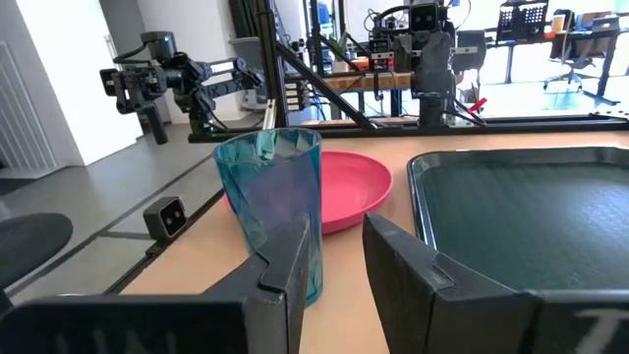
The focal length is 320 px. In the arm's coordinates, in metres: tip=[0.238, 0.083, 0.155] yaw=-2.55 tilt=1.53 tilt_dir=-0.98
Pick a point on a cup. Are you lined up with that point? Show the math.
Cup: at (280, 196)
Going straight down, the gripper lands: below the image
Offset right in the image ≈ -0.035 m
Offset up in the image ≈ 0.100 m
Image right, in the arm's axes = (cos(yaw), sin(yaw)) = (cos(-2.55), sin(-2.55)) = (-0.830, -0.558)
Image up, in the arm's axes = (-sin(yaw), cos(yaw)) = (0.558, -0.830)
Move = offset right × image right + offset up × image up = -0.035 × (-0.830, -0.558) + 0.100 × (0.558, -0.830) = (0.085, -0.063) m
New position = tip + move = (0.238, 0.083) + (0.085, -0.063) = (0.323, 0.020) m
Length of the move = √(0.085² + (-0.063)²) = 0.106 m
Lined up (within 0.02 m)? 0.106 ≥ 0.02, so no
